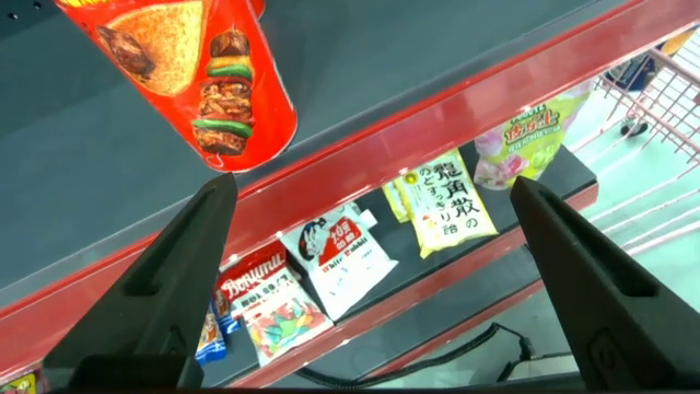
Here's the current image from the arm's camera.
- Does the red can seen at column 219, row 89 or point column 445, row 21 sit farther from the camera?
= point column 445, row 21
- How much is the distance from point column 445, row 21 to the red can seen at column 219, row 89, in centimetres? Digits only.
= 16.3
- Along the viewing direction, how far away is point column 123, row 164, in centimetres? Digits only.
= 23.0
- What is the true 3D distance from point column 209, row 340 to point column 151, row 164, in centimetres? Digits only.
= 41.4
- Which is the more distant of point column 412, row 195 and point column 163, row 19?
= point column 412, row 195
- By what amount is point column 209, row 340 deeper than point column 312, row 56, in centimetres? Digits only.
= 30.8
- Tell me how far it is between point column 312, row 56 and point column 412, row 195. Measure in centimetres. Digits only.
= 39.3
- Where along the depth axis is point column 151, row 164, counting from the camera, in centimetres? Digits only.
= 22.4
